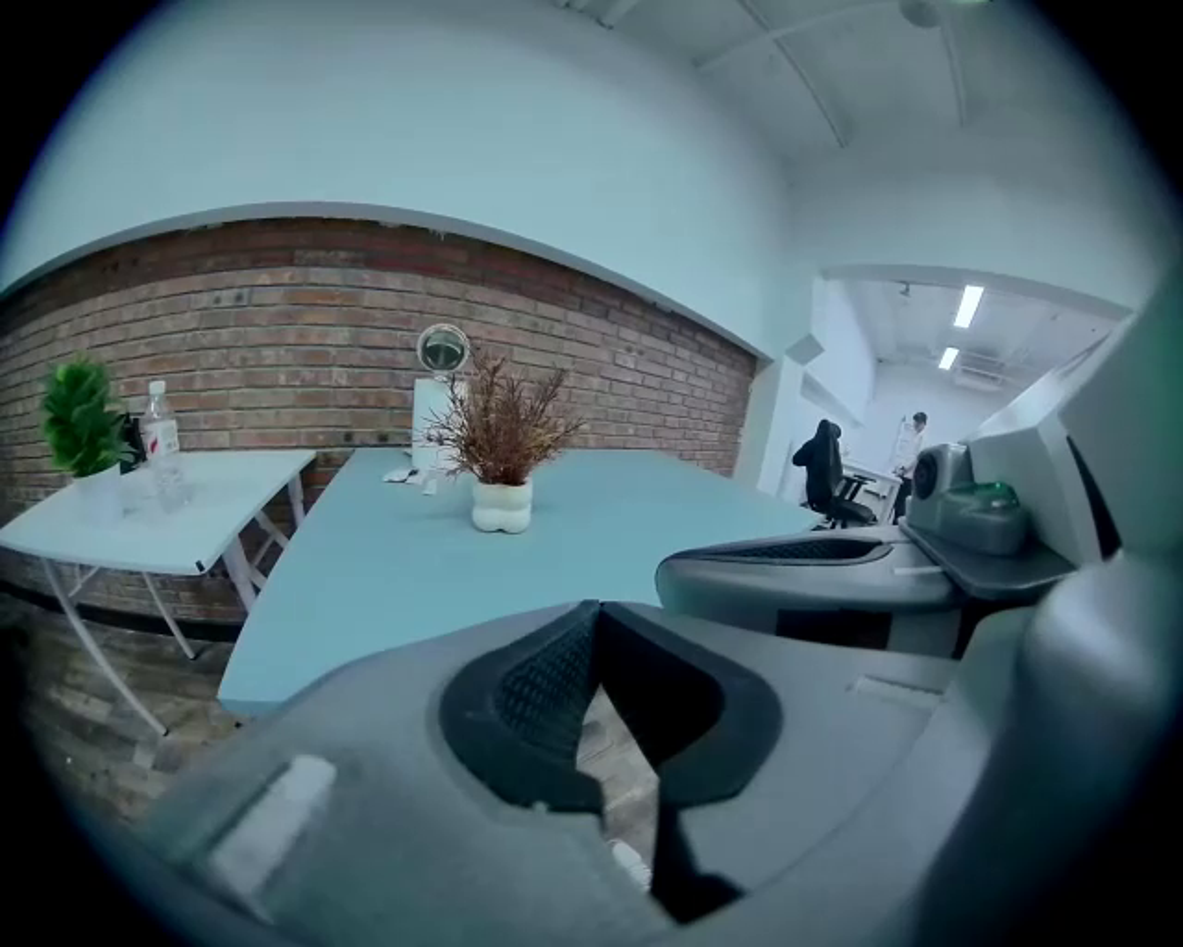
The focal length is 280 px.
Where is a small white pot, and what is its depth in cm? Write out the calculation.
Position in the image: (500, 507)
Opposite edges: (474, 505), (531, 505)
Size in pixels = 531 - 474 = 57 px
Physical size ≈ 8.5 cm
Depth = focal length · physical size / size in pixels = 280 · 8.5 / 57 = 41.8 cm
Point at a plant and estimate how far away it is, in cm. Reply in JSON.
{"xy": [507, 426], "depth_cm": 34.8}
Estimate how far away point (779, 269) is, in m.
1.353
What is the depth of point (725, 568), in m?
0.087
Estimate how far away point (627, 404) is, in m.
1.185
